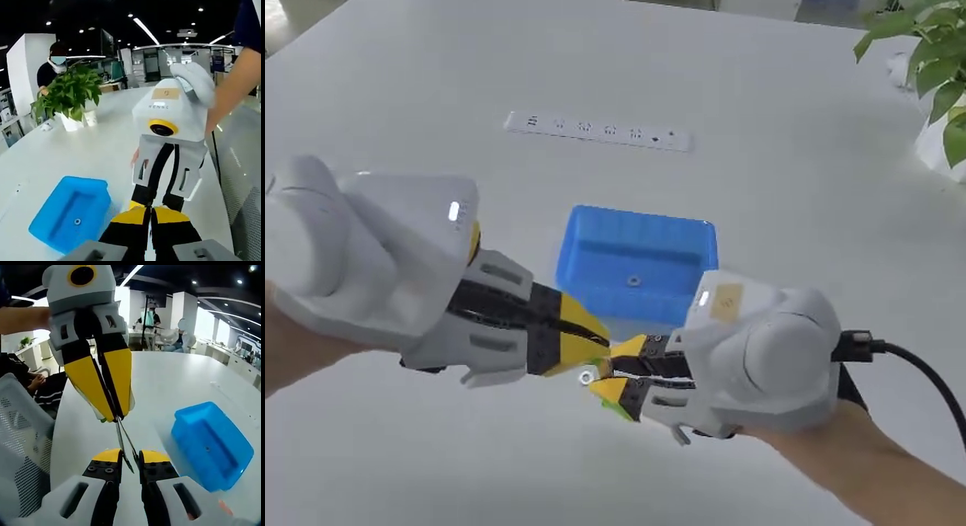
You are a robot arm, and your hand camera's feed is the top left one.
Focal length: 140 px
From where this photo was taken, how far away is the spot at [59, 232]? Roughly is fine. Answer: Around 21 centimeters
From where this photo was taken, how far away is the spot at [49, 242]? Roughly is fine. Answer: Around 18 centimeters
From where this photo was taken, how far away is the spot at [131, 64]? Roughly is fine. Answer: Around 540 centimeters
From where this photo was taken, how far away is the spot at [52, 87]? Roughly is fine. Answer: Around 61 centimeters
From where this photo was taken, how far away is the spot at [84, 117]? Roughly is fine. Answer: Around 72 centimeters
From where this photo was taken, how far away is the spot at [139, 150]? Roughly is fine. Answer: Around 18 centimeters
